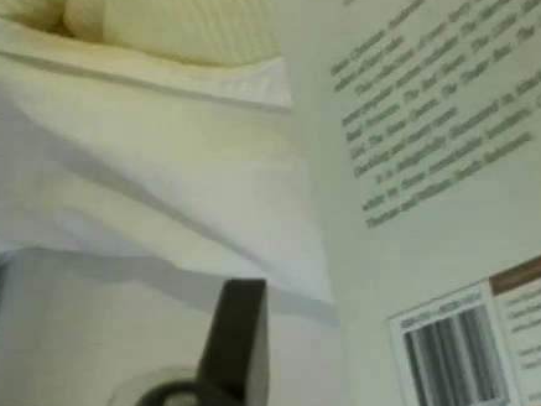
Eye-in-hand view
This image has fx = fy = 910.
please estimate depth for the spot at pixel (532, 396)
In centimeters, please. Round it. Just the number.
21
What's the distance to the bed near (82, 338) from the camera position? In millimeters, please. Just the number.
506
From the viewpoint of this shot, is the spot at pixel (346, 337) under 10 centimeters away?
no
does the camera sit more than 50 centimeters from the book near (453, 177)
no
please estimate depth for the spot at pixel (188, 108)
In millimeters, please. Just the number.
387
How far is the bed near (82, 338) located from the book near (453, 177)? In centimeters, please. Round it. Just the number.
33
